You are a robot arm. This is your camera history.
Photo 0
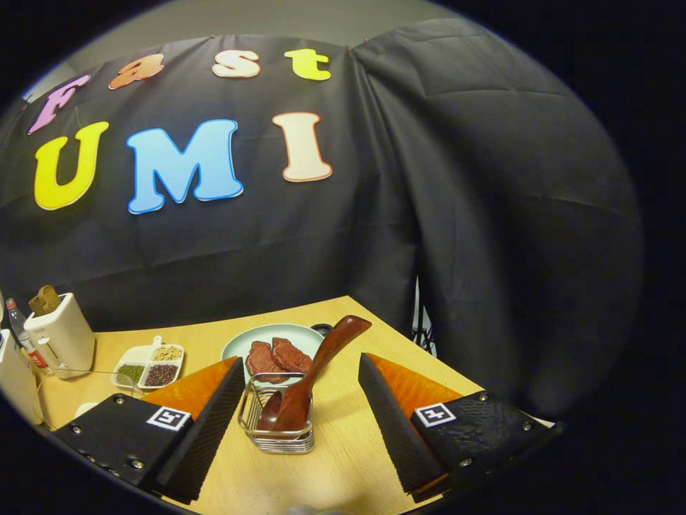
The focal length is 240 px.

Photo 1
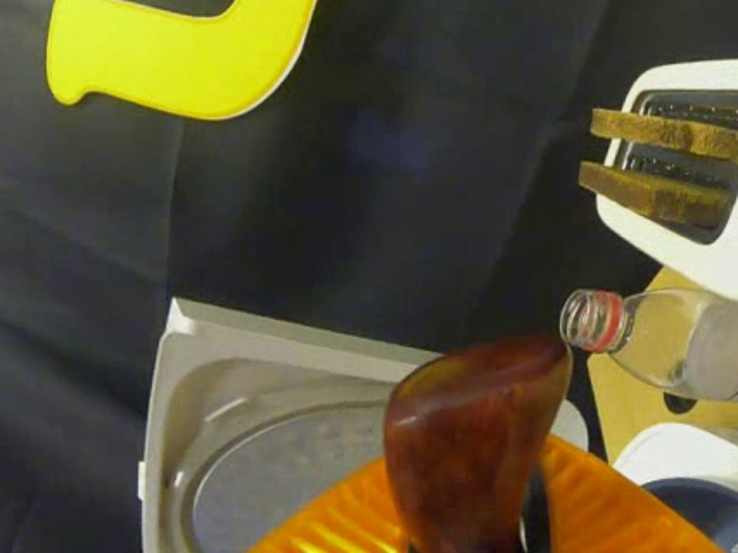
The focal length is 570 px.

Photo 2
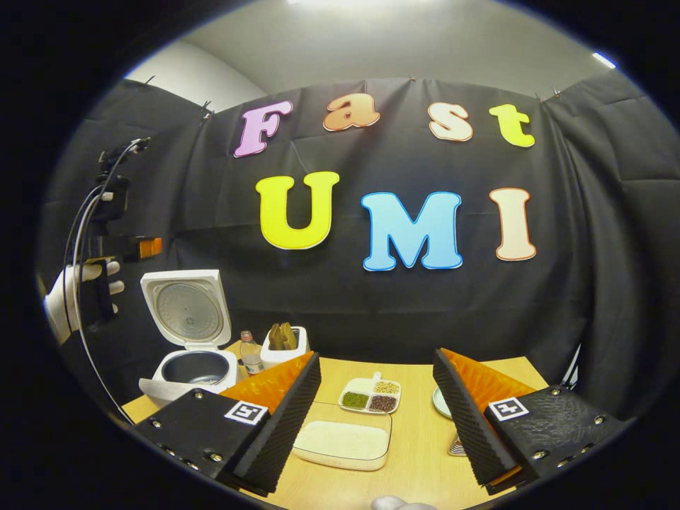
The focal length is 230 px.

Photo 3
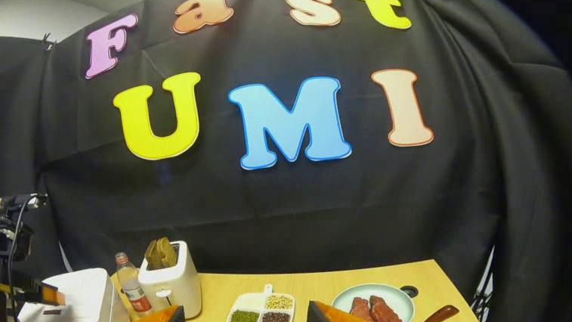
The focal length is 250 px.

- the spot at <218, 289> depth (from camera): 56 cm
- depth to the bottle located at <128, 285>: 40 cm
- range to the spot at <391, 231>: 71 cm
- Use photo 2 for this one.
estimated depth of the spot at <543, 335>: 55 cm
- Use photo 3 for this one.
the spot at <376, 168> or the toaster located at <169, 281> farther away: The spot at <376, 168>
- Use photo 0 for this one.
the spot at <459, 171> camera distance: 61 cm
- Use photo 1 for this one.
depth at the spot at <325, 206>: 56 cm
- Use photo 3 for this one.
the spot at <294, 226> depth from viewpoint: 72 cm
